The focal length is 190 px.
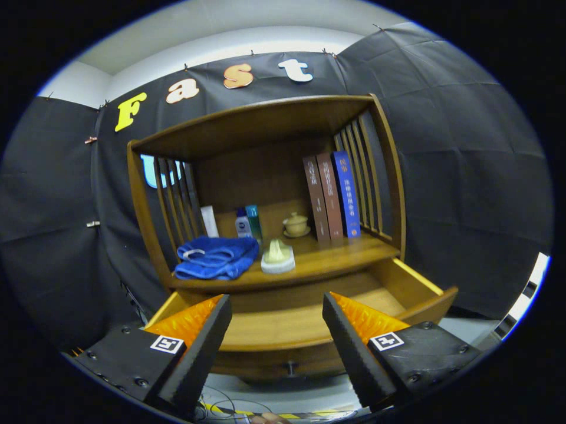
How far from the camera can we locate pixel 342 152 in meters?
0.48

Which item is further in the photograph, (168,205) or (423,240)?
(423,240)

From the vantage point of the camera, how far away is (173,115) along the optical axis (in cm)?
91.3

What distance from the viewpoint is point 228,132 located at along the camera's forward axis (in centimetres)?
41.8

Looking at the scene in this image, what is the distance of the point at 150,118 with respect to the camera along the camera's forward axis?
0.89 meters

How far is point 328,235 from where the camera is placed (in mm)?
525

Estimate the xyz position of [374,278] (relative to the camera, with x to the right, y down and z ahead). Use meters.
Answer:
(0.238, 0.196, 0.433)

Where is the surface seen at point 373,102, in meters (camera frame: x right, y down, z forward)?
(0.186, -0.259, 0.301)

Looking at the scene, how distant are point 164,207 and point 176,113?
0.92m

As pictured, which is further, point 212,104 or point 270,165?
point 212,104

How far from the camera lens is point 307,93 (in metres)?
0.99

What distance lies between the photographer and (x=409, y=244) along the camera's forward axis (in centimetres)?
88.8

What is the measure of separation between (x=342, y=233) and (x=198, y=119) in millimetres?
478

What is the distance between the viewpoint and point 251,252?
0.47 meters

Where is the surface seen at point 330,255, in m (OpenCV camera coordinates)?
(0.108, 0.111, 0.418)

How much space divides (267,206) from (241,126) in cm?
35.1

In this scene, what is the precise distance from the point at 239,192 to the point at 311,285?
1.392 ft

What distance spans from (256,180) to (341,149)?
12.97 inches

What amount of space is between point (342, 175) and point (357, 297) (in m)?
0.35

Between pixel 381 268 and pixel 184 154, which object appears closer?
pixel 381 268

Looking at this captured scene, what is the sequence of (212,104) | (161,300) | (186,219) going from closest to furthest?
(186,219) < (212,104) < (161,300)

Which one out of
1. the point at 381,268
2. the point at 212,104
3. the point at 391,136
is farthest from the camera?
the point at 212,104

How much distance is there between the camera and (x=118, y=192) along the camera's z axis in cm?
87.9
